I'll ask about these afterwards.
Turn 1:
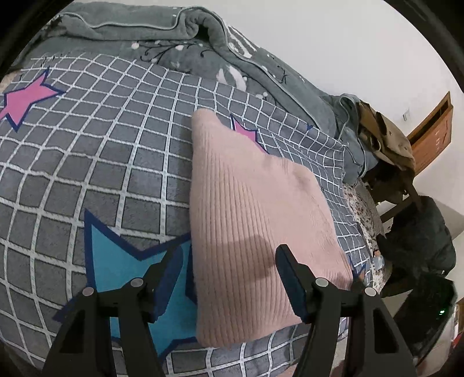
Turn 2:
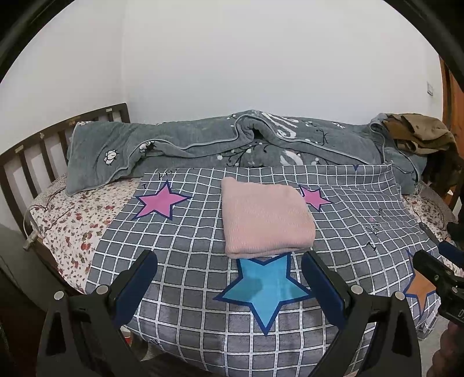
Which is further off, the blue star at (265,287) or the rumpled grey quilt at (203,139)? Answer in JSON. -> {"value": "rumpled grey quilt"}
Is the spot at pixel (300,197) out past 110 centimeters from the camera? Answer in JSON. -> {"value": false}
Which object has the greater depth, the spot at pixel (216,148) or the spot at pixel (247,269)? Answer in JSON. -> {"value": "spot at pixel (216,148)"}
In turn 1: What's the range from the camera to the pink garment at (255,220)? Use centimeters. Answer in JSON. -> {"value_cm": 15.1}
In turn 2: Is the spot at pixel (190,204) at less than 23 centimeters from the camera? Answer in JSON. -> {"value": false}
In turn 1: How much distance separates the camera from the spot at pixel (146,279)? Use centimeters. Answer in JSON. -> {"value_cm": 7.5}
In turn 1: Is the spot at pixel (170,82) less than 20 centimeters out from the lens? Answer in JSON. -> {"value": false}
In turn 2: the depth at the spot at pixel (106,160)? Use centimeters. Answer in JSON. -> {"value_cm": 62.0}
